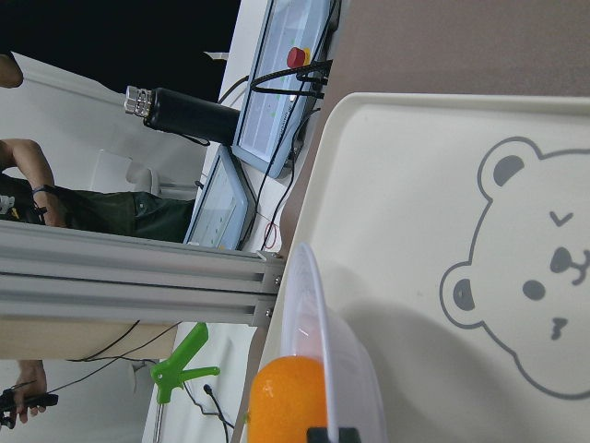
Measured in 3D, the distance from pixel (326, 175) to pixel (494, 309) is 0.186 m.
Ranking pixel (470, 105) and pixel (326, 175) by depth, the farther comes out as pixel (326, 175).
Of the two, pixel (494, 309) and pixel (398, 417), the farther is pixel (398, 417).
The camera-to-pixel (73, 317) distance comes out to 0.323 m.
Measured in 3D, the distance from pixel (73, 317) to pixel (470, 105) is 0.313 m.
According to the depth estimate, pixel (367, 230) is 0.312 m from the camera.
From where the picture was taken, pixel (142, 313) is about 0.346 m away.
